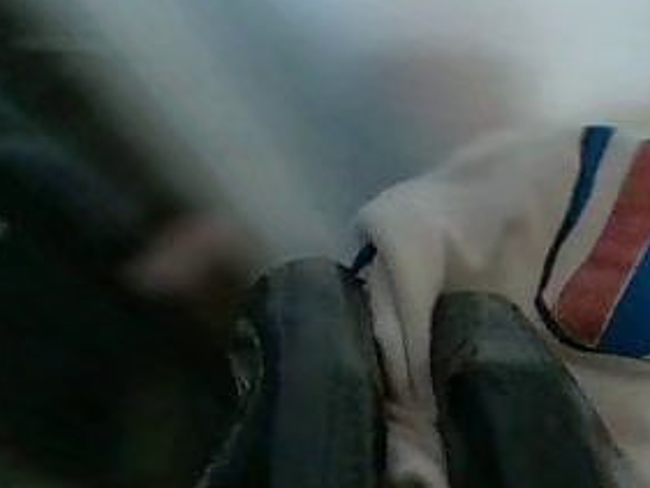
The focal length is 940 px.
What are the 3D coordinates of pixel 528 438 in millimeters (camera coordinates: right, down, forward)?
(14, 14, 66)

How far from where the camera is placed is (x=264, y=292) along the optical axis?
0.269 feet

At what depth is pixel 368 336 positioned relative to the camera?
0.262ft

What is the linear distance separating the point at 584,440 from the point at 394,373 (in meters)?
0.023

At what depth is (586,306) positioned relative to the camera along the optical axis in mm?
93

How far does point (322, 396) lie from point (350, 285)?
0.058 feet

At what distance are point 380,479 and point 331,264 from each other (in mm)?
25

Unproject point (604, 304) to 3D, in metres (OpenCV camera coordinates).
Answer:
(0.027, 0.006, 0.092)

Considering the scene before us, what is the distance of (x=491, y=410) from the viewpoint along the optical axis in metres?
0.069

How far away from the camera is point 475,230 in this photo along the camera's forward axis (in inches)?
3.75

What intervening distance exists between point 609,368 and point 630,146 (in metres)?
0.024

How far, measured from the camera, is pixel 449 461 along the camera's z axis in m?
0.070

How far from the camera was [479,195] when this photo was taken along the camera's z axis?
3.83 inches

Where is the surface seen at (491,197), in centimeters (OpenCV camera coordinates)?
(1.7, -0.5, 9.7)

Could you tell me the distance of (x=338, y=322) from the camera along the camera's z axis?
3.05 inches

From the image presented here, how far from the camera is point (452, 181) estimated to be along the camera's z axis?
0.327 feet
